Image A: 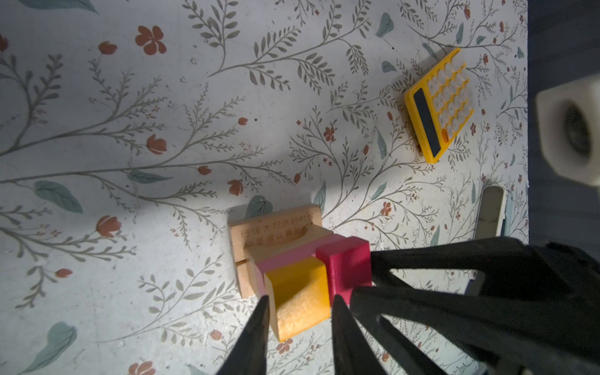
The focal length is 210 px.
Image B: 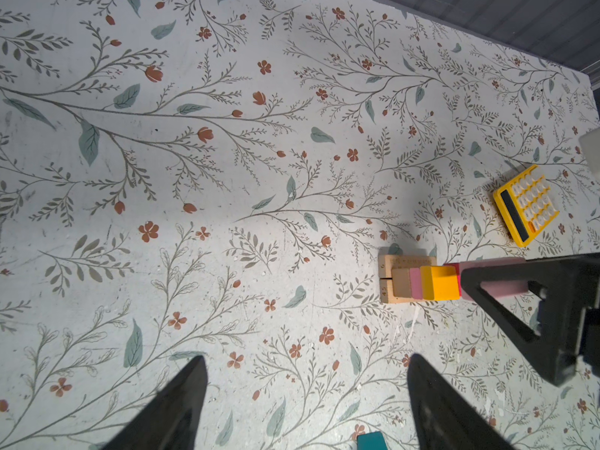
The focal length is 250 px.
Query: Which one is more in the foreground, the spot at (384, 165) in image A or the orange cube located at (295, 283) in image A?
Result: the orange cube located at (295, 283) in image A
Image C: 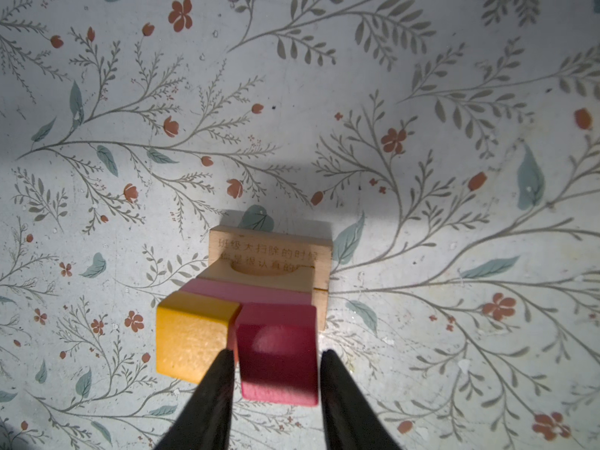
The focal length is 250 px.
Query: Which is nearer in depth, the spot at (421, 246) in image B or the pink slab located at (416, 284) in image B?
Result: I'd say the pink slab located at (416, 284) in image B.
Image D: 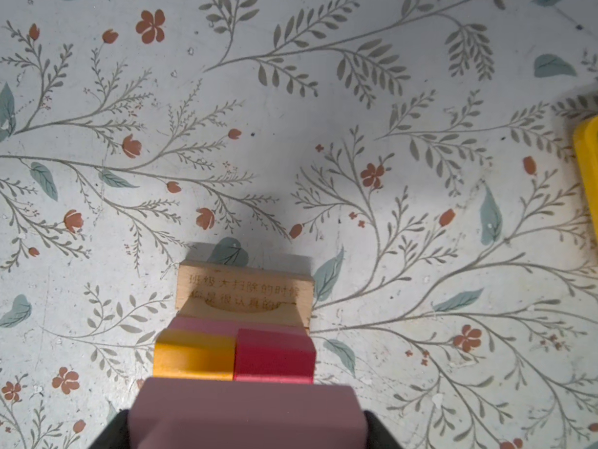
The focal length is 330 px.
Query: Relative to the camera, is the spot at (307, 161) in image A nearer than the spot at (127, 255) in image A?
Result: no
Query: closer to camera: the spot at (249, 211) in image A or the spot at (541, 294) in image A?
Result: Should be the spot at (541, 294) in image A.
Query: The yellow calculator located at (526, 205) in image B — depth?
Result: The depth is 14.7 in.
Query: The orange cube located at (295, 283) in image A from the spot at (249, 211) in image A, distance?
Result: Roughly 3.0 in.
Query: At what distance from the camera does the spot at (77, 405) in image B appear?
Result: 7.8 in from the camera.
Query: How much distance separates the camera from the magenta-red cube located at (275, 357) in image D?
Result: Roughly 4.7 in.
